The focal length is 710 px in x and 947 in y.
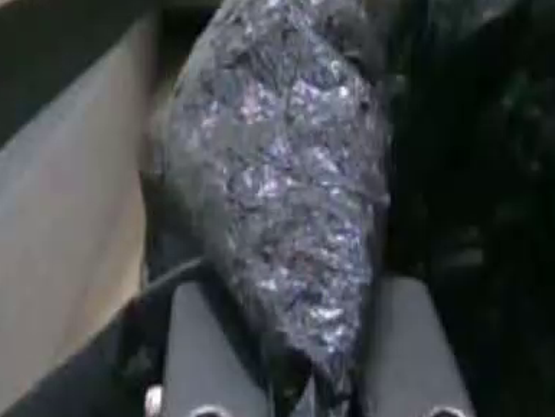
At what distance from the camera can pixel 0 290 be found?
0.654 meters

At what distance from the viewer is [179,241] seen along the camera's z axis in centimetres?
11.9

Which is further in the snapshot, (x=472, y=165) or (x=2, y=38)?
(x=2, y=38)

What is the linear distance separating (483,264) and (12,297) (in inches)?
22.64

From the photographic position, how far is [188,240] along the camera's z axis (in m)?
0.117

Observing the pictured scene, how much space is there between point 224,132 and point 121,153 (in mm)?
896

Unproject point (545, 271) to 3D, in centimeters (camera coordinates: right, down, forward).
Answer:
(7.1, 1.3, 19.5)

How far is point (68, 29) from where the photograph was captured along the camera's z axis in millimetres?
803

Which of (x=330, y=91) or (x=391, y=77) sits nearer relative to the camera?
(x=330, y=91)

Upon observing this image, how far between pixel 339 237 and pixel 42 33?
2.294 ft

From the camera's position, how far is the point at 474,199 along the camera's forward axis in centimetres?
18.6

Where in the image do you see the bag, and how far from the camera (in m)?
[542,165], 0.186 m

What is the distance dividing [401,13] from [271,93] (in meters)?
0.039

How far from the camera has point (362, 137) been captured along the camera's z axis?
0.383ft

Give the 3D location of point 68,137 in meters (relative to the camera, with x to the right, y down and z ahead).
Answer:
(-0.236, -0.059, 0.784)

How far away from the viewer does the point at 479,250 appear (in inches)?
7.54

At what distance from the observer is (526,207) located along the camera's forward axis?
18.9 centimetres

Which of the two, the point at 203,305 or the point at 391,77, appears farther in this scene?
the point at 391,77
